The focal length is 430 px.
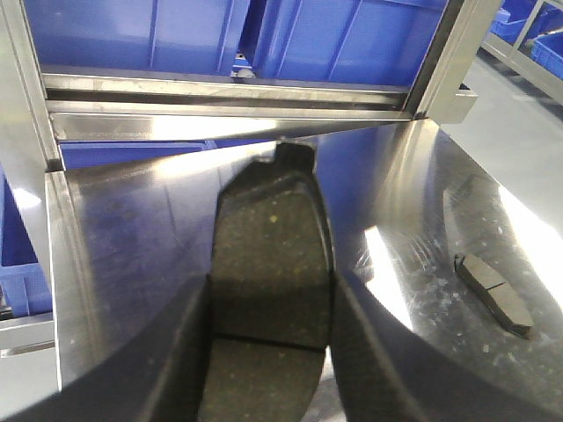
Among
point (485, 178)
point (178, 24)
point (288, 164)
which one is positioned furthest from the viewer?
point (485, 178)

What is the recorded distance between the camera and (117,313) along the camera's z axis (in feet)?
1.38

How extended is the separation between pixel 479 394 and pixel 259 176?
0.07 meters

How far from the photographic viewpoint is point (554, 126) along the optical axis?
8.373ft

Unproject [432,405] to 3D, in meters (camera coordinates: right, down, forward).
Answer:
(0.022, 0.030, 0.061)

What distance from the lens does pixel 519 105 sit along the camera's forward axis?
2657 mm

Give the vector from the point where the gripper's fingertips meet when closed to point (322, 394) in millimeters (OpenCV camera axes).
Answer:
(46, 150, 271)

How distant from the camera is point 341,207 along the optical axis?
22.41 inches

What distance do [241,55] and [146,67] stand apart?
171 millimetres

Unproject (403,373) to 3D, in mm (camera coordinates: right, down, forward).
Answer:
(21, 29, 71)

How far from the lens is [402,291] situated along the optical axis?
1.590 feet

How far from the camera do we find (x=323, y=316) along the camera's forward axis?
115 mm

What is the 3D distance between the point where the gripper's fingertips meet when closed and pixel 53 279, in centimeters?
38.9

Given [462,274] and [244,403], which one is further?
[462,274]

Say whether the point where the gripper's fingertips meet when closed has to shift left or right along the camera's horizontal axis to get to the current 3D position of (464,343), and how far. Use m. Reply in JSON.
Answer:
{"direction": "right", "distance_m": 0.199}

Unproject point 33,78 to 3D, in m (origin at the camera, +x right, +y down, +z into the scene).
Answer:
(-0.256, -0.124, 0.474)

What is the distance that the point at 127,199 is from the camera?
0.53 metres

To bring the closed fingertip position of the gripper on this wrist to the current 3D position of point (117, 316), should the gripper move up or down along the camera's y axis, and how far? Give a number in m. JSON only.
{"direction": "down", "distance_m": 0.088}

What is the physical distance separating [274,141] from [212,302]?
0.55 m

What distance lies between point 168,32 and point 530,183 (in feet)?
6.80

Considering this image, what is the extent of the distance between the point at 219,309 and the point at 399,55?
755mm

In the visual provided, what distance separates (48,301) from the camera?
865mm

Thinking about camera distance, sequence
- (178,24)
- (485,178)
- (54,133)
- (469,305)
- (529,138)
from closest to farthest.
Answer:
1. (469,305)
2. (54,133)
3. (178,24)
4. (485,178)
5. (529,138)

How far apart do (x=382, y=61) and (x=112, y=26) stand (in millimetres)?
452

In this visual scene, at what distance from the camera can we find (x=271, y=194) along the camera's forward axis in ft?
0.36

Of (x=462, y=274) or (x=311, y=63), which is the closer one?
(x=462, y=274)

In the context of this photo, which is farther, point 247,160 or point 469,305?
point 247,160
